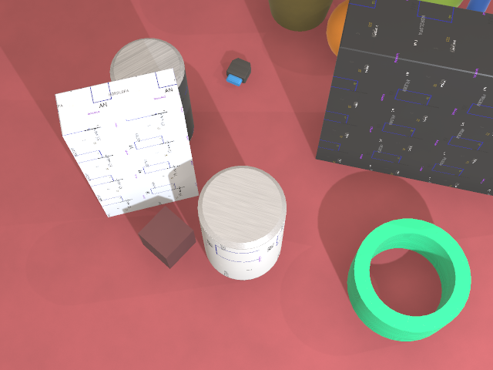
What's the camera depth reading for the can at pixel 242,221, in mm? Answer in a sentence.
The can at pixel 242,221 has a depth from the camera of 576 mm.

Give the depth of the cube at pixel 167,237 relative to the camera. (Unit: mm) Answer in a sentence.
The cube at pixel 167,237 has a depth from the camera of 649 mm.

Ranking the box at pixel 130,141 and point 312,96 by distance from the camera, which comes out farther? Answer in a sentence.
In this photo, of the box at pixel 130,141 and point 312,96, the more distant one is point 312,96.

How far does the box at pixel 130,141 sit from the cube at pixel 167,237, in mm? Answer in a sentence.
Measured point to point, the cube at pixel 167,237 and the box at pixel 130,141 are 123 mm apart.

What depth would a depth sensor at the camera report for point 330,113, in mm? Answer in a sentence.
The estimated depth of point 330,113 from the camera is 622 mm.

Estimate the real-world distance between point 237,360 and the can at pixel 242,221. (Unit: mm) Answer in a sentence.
Point 237,360 and the can at pixel 242,221 sit about 146 mm from each other.

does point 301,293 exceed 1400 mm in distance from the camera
nope

